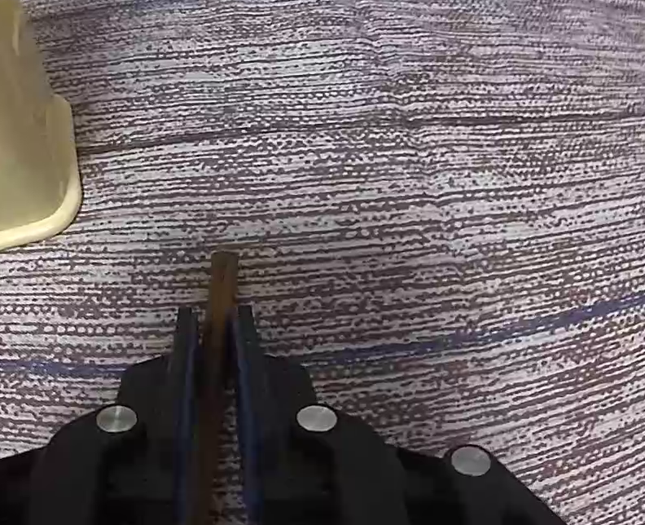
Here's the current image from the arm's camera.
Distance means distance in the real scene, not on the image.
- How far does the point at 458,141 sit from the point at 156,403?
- 13.2 cm.
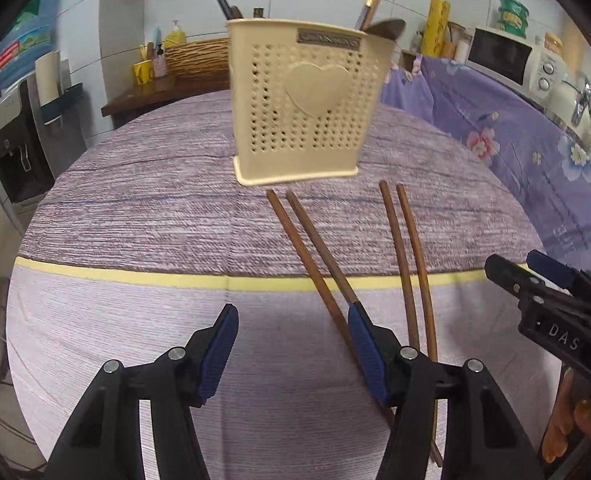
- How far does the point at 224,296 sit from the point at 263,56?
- 17.3 cm.
